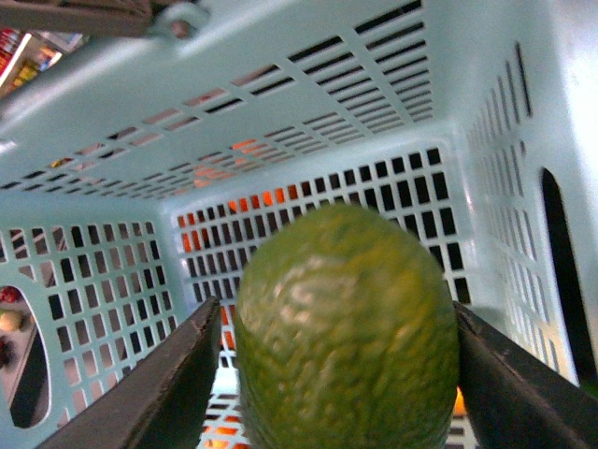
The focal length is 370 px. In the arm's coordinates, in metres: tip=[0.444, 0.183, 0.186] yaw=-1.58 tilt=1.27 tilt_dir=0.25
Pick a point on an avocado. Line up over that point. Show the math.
Avocado: pixel (346, 319)
Where the gripper would land: (328, 312)
Error right in the picture ≈ 0.017 m
Error up in the picture ≈ -0.013 m
Picture right, in the arm's axes = (cos(yaw), sin(yaw)) = (cos(-1.58), sin(-1.58)) = (-0.009, -1.000)
Picture up, in the arm's axes = (-sin(yaw), cos(yaw)) = (1.000, -0.009)
Move = error right · picture right + error up · picture up = 0.017 · (-0.009, -1.000) + (-0.013) · (1.000, -0.009) = (-0.013, -0.017) m
New position = tip + move = (0.444, 0.183) + (-0.013, -0.017) = (0.431, 0.166) m
Length of the move = √((-0.013)² + (-0.017)²) = 0.021 m
Lined up before moving (within 0.02 m)? 0.021 ≥ 0.02, so no
